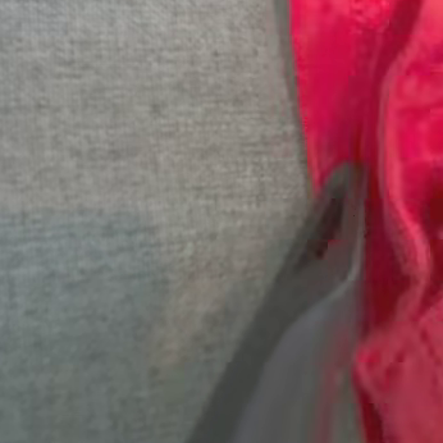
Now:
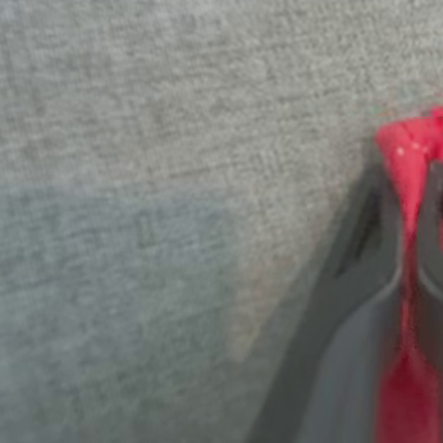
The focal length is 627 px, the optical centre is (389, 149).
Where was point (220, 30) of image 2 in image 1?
moved
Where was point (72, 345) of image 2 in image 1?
out of view
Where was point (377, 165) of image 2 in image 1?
moved
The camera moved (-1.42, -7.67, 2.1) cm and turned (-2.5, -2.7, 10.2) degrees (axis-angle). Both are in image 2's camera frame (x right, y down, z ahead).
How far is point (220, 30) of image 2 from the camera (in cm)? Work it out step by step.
Match in image 1: it moved, so can't triangulate
Depth ≈ 8.9 cm
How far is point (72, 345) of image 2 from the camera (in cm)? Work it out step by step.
Match in image 1: out of view, so can't triangulate
Depth ≈ 7.6 cm
